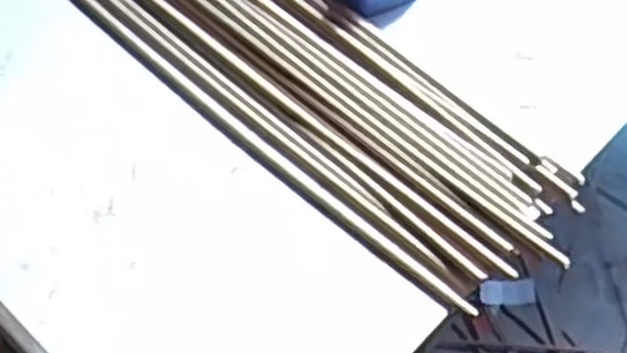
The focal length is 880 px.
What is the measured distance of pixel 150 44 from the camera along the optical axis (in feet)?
1.502

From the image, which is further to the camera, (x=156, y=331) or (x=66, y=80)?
(x=66, y=80)

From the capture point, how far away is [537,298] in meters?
0.865

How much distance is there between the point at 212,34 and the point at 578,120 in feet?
0.636

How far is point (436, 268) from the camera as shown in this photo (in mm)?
400

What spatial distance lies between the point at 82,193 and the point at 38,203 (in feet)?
0.065

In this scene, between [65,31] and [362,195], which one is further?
[65,31]

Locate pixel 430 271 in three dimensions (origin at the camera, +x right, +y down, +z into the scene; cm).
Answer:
(5.3, 4.3, 39.9)

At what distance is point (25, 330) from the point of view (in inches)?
15.16

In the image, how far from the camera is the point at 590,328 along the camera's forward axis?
856 mm

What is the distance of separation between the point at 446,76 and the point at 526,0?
0.081 meters

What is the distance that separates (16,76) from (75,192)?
0.255 ft

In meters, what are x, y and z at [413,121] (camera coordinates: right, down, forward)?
(0.050, -0.027, 0.434)

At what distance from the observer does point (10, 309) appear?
15.31 inches

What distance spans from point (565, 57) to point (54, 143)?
0.883ft

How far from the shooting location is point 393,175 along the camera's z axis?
0.421 meters

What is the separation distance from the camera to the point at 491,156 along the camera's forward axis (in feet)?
1.381

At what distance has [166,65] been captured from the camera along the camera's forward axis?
1.486 ft

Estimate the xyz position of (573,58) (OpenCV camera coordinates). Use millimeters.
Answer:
(141, -64, 471)

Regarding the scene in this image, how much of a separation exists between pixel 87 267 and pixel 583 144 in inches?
9.67
